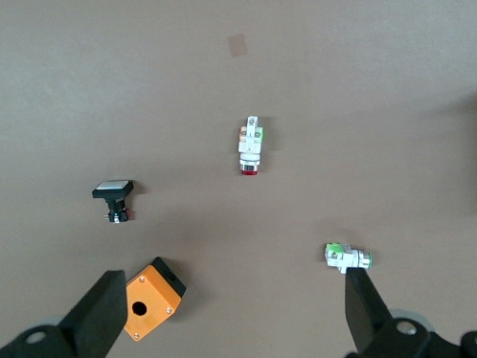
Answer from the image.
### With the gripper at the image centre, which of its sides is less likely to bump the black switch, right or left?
right

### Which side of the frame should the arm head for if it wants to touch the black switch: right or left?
left

